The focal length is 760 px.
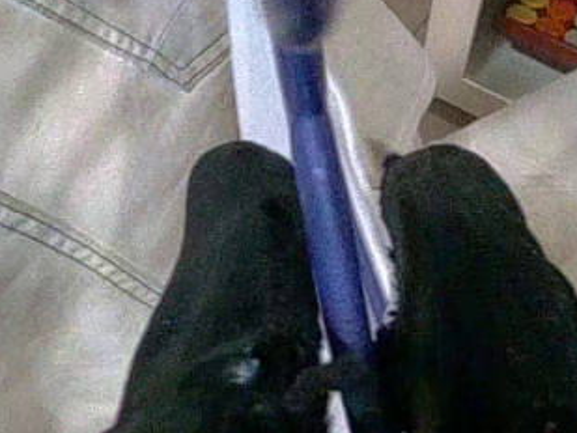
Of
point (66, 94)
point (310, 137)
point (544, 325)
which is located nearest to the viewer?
point (544, 325)

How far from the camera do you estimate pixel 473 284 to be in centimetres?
7.0

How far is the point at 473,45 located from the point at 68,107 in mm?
793

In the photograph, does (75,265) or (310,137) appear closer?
(310,137)

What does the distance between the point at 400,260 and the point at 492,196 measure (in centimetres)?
1.2

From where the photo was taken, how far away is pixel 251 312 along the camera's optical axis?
0.070 meters

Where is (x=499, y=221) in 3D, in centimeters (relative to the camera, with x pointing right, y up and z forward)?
(2.1, 0.0, 7.7)

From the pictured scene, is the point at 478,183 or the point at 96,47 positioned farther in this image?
the point at 96,47

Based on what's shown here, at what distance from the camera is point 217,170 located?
0.087m

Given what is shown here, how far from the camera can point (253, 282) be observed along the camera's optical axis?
0.073 m

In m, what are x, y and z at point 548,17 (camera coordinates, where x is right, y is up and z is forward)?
(0.367, 0.280, 1.037)

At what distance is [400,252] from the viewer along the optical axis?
7.9 centimetres

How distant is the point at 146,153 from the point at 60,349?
0.291ft

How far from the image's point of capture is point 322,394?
72 mm

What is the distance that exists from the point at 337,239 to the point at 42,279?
0.771 feet

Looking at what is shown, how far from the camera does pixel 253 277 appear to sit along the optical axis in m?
0.073

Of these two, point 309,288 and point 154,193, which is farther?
point 154,193

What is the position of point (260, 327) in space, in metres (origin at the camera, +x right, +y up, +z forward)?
(-0.002, -0.010, 0.069)

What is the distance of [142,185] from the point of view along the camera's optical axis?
0.996ft

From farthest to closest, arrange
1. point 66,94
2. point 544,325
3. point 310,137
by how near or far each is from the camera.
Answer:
point 66,94 → point 310,137 → point 544,325

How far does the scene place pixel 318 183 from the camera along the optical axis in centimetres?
8.6

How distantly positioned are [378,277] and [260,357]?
0.024 meters
